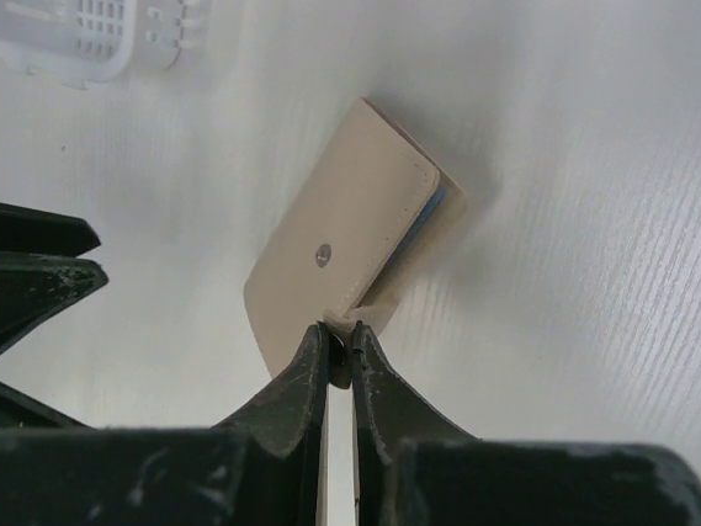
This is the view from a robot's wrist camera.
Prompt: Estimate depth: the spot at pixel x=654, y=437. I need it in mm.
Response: about 187 millimetres

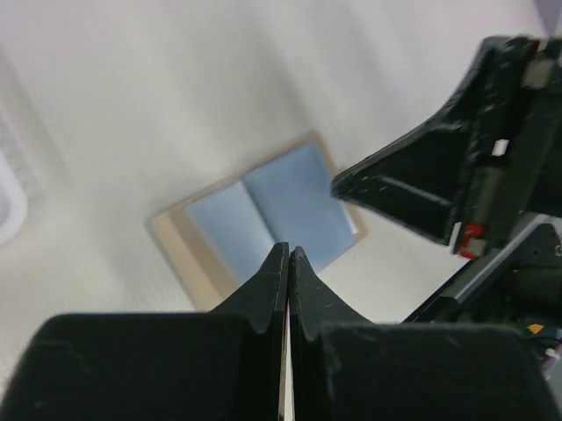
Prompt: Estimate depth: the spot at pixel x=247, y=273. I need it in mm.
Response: about 265 millimetres

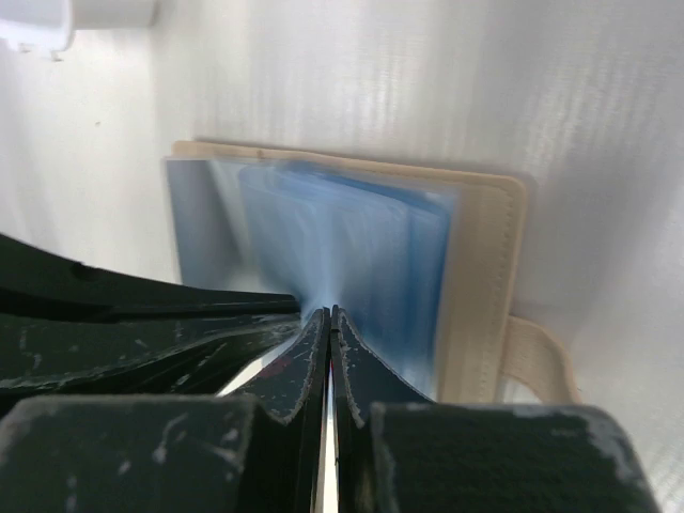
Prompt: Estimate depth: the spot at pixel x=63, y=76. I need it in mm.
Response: about 264 millimetres

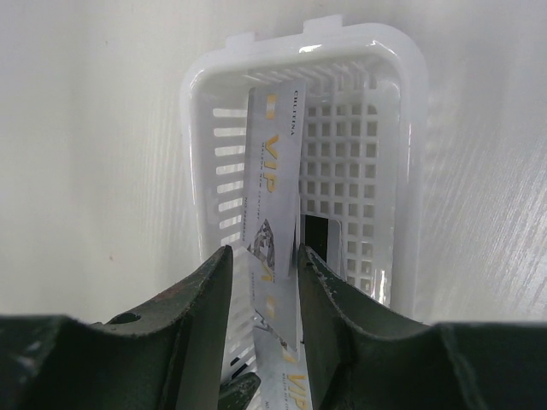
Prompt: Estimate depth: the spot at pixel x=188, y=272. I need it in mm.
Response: about 231 millimetres

